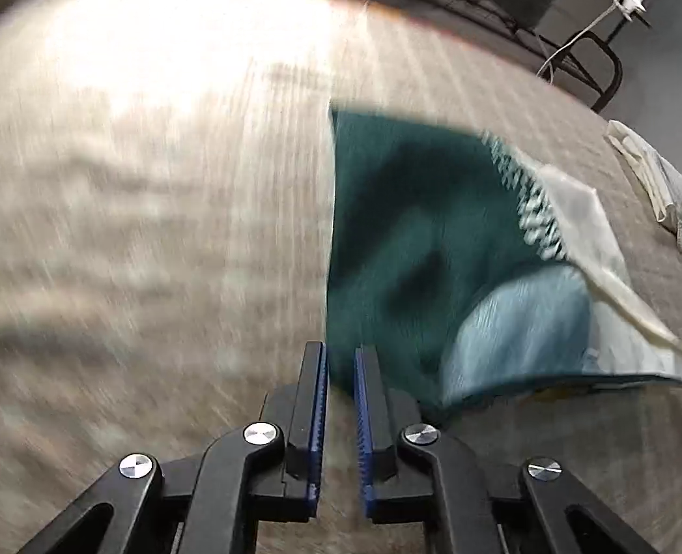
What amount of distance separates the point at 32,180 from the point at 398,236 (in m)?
0.217

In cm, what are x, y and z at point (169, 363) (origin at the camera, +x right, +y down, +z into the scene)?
(-7.4, 3.8, 15.9)

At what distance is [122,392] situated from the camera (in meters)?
0.146

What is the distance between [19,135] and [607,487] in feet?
1.450

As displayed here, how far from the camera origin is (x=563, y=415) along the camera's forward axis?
0.205 metres

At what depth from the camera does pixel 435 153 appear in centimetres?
24.1

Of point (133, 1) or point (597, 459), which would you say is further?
point (133, 1)

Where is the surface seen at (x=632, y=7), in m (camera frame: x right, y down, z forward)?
(0.816, -0.729, 0.695)

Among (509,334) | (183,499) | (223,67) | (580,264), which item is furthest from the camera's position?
(223,67)

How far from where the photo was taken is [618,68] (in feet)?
3.057

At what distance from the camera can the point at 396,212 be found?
8.81 inches

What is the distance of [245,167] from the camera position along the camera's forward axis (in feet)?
0.741

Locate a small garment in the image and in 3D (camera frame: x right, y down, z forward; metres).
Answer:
(422, 247), at (0.044, -0.016, 0.213)

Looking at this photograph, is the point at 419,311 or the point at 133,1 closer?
the point at 419,311

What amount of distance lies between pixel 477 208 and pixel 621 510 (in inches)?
8.87

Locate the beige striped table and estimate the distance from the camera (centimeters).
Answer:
(77,208), 17.9 centimeters

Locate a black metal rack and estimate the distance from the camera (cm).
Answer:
(585, 51), 126.4 cm

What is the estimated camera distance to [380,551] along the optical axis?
143 mm

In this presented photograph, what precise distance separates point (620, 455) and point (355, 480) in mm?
191

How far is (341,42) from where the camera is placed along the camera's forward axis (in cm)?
34.6
